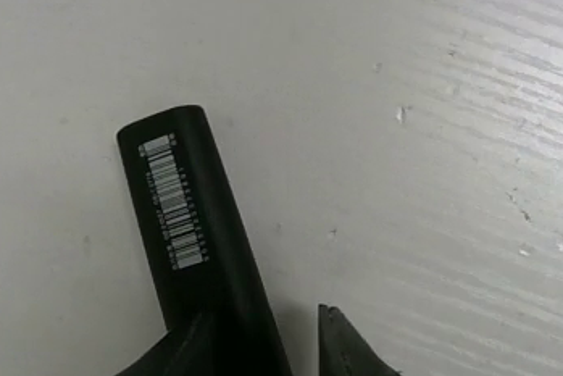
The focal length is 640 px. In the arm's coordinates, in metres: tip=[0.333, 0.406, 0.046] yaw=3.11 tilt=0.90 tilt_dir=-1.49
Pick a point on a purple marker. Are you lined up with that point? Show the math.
Purple marker: pixel (191, 223)
Going straight down, the gripper lands at: (268, 321)
Gap right in the image ≈ -0.018 m
Gap up in the image ≈ 0.023 m
Image right, in the arm's axes = (cos(yaw), sin(yaw)) = (cos(3.11), sin(3.11)) = (-1.000, 0.032)
Image up, in the arm's axes = (-sin(yaw), cos(yaw)) = (-0.032, -1.000)
Move = gap right × image right + gap up × image up = -0.018 × (-1.000, 0.032) + 0.023 × (-0.032, -1.000) = (0.017, -0.024) m
New position = tip + move = (0.333, 0.406) + (0.017, -0.024) = (0.350, 0.382) m
Length of the move = √(0.017² + (-0.024)²) = 0.029 m
Lined up (within 0.02 m)? 0.029 ≥ 0.02, so no
